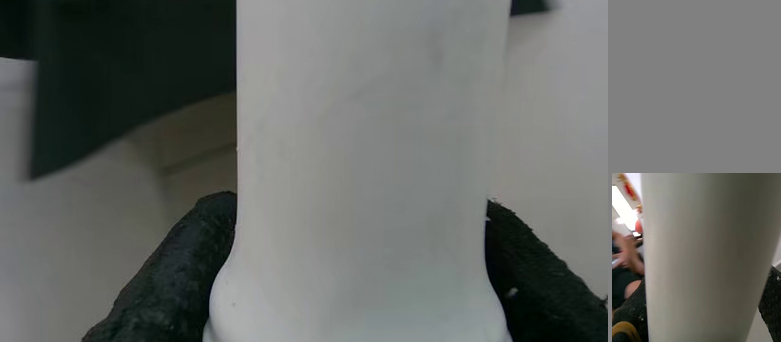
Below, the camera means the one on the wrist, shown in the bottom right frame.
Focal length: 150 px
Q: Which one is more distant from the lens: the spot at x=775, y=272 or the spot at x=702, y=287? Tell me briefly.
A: The spot at x=775, y=272, by depth.
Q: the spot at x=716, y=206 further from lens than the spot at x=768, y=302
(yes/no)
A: No
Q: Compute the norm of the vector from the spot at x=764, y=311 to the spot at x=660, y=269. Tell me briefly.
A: About 5.5 centimeters apart.
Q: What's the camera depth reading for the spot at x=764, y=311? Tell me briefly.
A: Close to 7.5 centimeters.
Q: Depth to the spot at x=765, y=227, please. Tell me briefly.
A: Maybe 5.3 centimeters.
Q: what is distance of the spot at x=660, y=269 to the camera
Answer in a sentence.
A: It's about 5.4 centimeters away.
